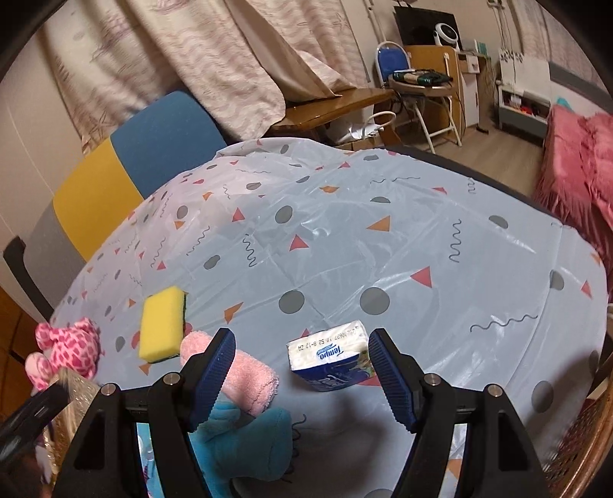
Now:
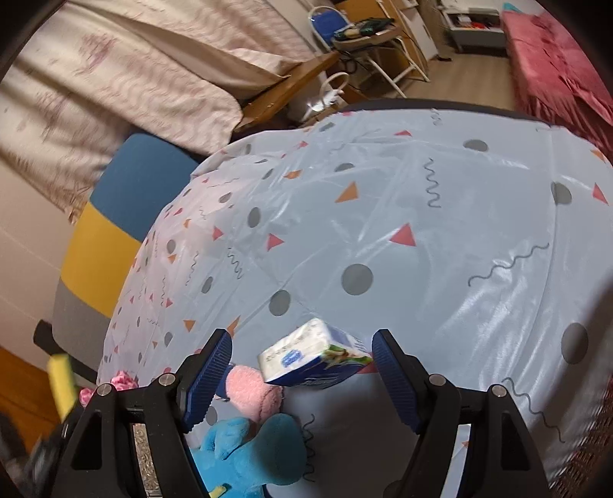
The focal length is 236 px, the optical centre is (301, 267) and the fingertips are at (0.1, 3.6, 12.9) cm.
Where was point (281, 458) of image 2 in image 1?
[274, 452]
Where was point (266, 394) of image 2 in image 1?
[266, 385]
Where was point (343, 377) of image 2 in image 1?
[348, 383]
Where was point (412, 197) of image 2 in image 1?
[437, 246]
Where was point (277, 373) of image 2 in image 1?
[308, 363]
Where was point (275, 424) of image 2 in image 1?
[276, 417]
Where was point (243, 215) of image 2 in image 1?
[273, 208]
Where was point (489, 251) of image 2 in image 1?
[491, 309]
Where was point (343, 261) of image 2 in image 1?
[365, 282]
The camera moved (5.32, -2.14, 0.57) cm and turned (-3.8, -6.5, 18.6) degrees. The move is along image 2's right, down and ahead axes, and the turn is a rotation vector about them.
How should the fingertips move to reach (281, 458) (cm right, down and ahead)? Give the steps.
In image 1: (274, 452)
Lens distortion: too large to triangulate
Depth ≈ 13.4 cm
Right of the camera ≈ -1.5 cm
Down from the camera ≈ 14.4 cm
Offset = (right, down, depth) - fingertips = (-1.5, 14.4, 13.4) - (0.1, 3.6, 12.9) = (-1.6, 10.8, 0.5) cm
Is that point where the fingertips would close? no
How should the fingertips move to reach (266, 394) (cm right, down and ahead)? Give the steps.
In image 1: (266, 385)
Lens distortion: too large to triangulate
Depth ≈ 18.5 cm
Right of the camera ≈ -3.1 cm
Down from the camera ≈ 11.2 cm
Offset = (right, down, depth) - fingertips = (-3.1, 11.2, 18.5) - (0.1, 3.6, 12.9) = (-3.2, 7.6, 5.6) cm
Is that point where the fingertips would close? no
